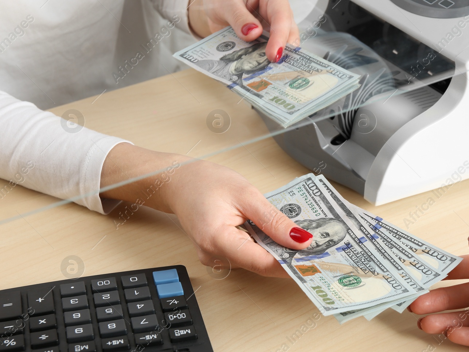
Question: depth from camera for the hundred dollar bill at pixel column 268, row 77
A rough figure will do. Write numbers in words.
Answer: Fifty-eight centimetres.

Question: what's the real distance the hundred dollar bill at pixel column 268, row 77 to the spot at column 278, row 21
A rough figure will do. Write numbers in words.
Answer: Six centimetres.

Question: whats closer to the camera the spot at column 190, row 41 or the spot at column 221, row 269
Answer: The spot at column 221, row 269.

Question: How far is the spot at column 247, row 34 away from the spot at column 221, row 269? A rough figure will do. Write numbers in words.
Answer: Twenty-two centimetres.

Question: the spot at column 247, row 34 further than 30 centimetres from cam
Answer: Yes.

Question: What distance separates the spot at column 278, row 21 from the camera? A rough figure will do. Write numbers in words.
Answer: Sixty centimetres.

